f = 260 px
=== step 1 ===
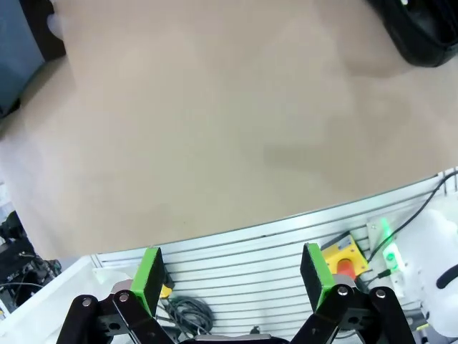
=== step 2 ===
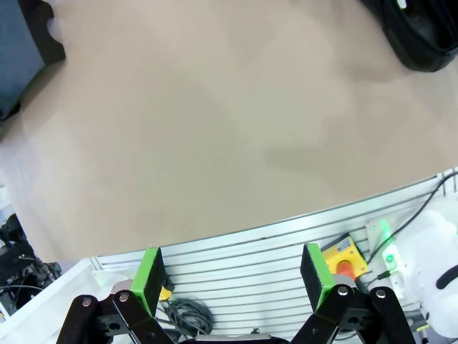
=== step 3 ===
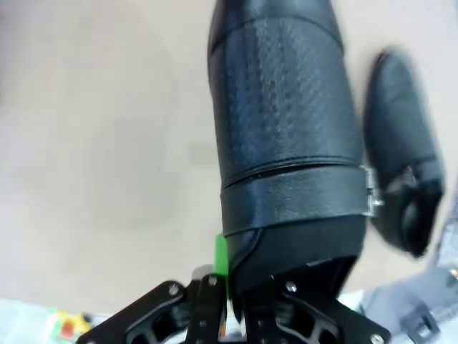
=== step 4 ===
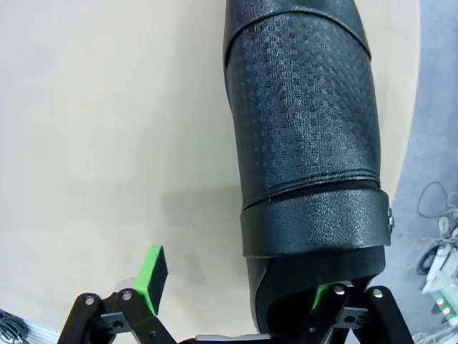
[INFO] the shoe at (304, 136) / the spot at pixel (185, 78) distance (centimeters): 9.0
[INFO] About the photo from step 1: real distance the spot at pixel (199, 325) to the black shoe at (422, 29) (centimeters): 81.2
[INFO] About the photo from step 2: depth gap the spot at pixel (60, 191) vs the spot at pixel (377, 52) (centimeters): 23.0
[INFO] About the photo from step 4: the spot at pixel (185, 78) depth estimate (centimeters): 15.2
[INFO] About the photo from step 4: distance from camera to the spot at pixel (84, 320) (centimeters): 7.3
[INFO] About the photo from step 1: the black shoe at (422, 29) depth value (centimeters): 19.5
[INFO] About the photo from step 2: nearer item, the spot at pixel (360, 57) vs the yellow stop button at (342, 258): spot at pixel (360, 57)
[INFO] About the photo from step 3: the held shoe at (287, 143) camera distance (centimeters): 9.3
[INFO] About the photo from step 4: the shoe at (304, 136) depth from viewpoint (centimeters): 9.8
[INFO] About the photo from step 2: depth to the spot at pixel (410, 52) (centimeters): 22.1
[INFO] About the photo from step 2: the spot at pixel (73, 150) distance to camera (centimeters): 45.6
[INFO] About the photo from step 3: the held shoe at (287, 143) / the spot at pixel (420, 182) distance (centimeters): 23.6
